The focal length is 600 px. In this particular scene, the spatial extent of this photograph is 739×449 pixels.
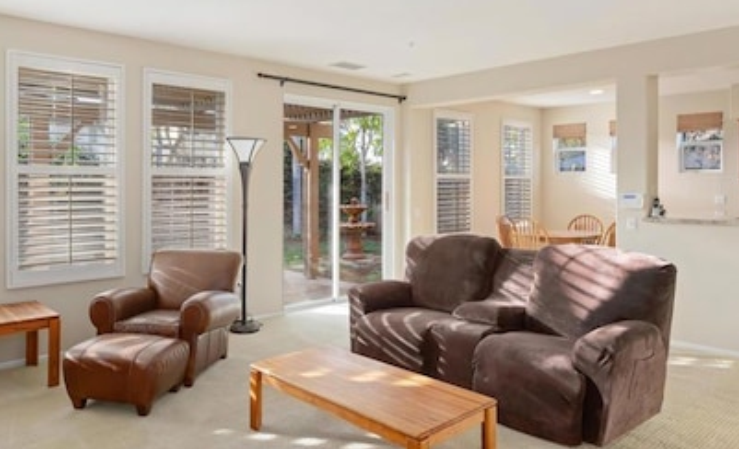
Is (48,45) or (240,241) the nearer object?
(48,45)

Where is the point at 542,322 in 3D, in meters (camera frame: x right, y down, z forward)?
(1.04, 0.60, 3.87)

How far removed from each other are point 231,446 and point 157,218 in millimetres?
2565

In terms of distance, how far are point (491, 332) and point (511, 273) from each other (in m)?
0.75

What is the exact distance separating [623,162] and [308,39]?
9.75 feet

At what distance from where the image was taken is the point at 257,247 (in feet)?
19.1

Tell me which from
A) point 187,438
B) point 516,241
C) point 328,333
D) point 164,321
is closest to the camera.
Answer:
point 187,438

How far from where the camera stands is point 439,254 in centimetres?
465

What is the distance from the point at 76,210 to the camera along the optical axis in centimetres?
447

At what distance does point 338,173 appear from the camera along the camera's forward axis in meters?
6.81

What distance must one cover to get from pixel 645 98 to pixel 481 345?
3.13 m

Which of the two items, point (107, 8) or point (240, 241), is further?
point (240, 241)

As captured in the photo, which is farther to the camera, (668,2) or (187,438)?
(668,2)

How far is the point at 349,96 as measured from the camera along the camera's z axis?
6746mm

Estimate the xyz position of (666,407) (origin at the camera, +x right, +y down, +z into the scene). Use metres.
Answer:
(1.75, 1.10, 3.89)

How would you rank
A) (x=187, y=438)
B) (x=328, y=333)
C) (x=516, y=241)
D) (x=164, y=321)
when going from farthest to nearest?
1. (x=516, y=241)
2. (x=328, y=333)
3. (x=164, y=321)
4. (x=187, y=438)

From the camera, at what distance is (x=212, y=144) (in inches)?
213

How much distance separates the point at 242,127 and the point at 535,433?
3.72 metres

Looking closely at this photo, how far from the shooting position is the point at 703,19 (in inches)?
190

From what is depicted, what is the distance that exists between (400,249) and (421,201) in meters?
0.65

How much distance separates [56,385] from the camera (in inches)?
148

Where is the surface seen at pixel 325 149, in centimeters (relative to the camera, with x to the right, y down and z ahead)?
(-51, -84, 672)

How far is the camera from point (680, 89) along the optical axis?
7.72 metres
